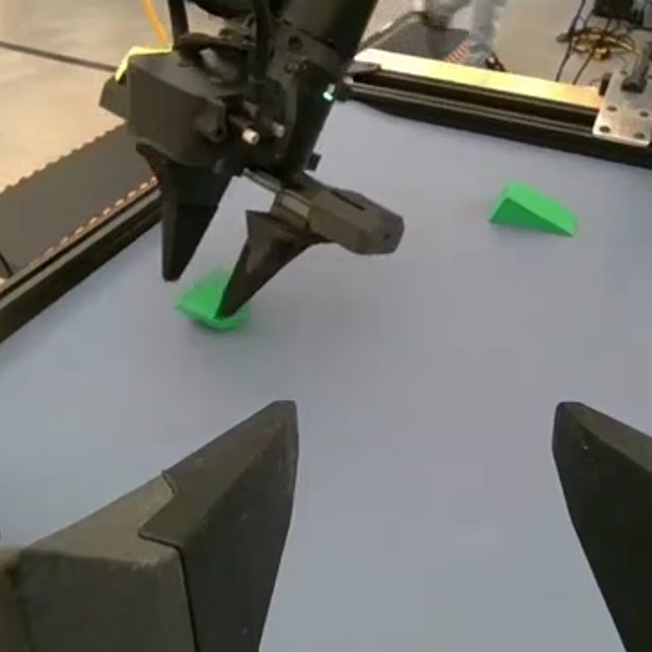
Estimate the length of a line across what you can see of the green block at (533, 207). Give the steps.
True size ≈ 6.0 cm
Endpoints: (499, 202), (573, 214)
Size in the image = √((573 − 499)² + (214 − 202)²) = 75 px
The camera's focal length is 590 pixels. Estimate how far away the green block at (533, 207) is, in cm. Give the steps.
Depth = focal length × true size / size in the image = 590 × 6.0 / 75 = 47.2 cm
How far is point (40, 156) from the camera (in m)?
2.204
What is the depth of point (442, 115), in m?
0.577
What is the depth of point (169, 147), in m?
0.279
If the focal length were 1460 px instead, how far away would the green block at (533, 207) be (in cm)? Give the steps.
Depth = focal length × true size / size in the image = 1460 × 6.0 / 75 = 116.8 cm
